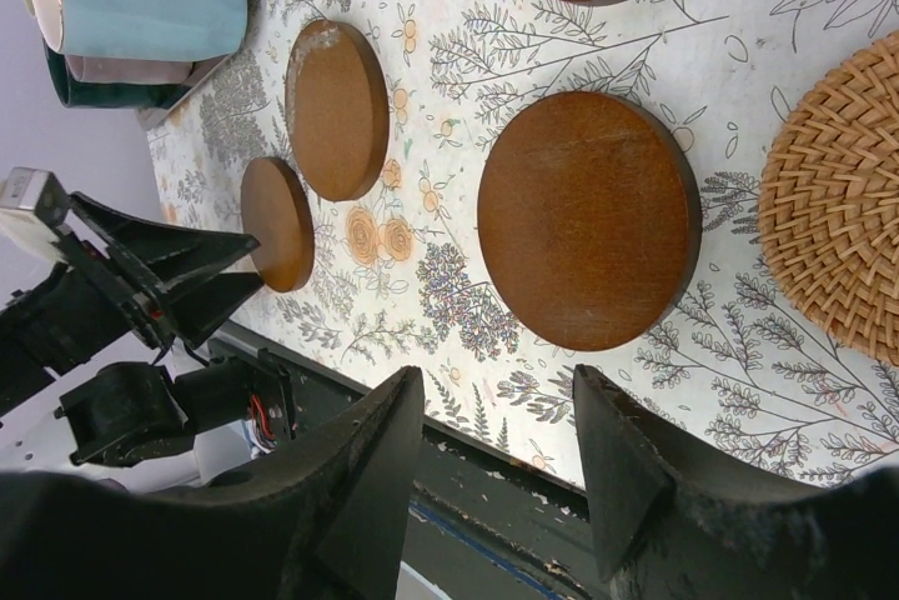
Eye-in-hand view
What forward advance puts the fingertips level with the tan coaster at pixel (589,219) in cm? Leave out the unit. -> 8.7
Figure out whether the tan coaster at pixel (589,219) lies left or right of the hand. -> right
Should the TCP slide left or right to align with the woven coaster at pixel (890,224)? -> right
